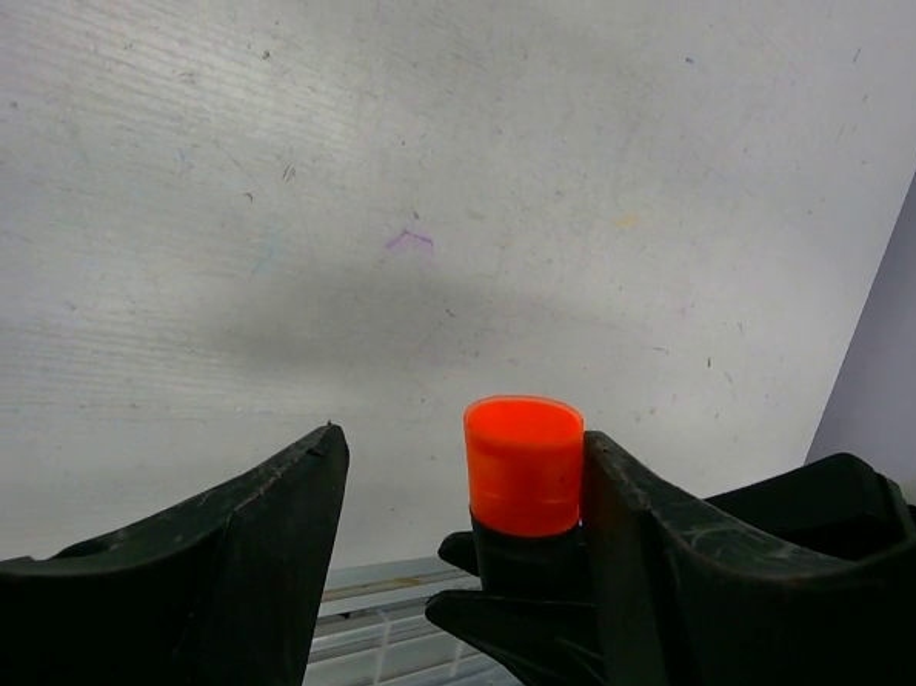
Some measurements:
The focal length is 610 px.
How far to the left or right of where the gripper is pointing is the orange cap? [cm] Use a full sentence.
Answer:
The lateral move that lines the hand up with the orange cap is 1.5 centimetres to the right.
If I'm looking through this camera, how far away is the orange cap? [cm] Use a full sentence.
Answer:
The range from the camera to the orange cap is 14.1 centimetres.
